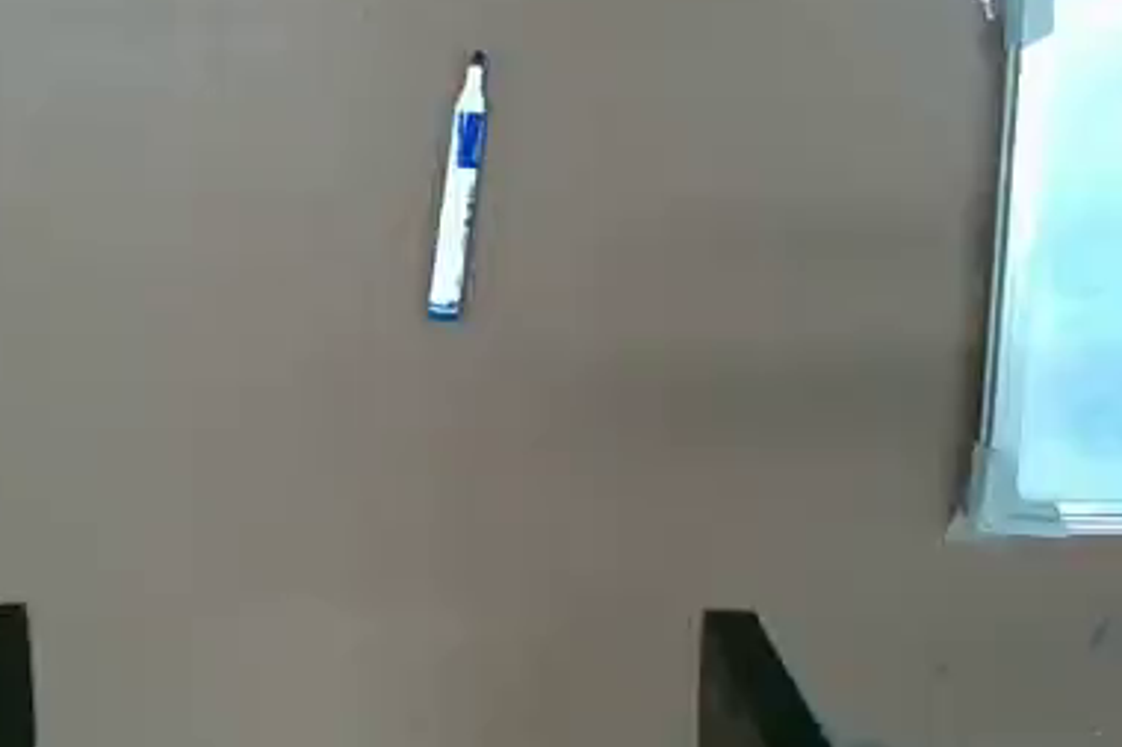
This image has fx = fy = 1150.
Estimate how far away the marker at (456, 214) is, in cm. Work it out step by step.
True span ≈ 13.8 cm
Endpoints: (443, 320), (477, 51)
Span in the image = √((477 - 443)² + (320 - 51)²) = 271 px
Depth = focal length × true span / span in the image = 1150 × 13.8 / 271 = 58.6 cm
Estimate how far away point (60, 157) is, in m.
0.600
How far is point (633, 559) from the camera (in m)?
0.613
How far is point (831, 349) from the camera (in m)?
0.596
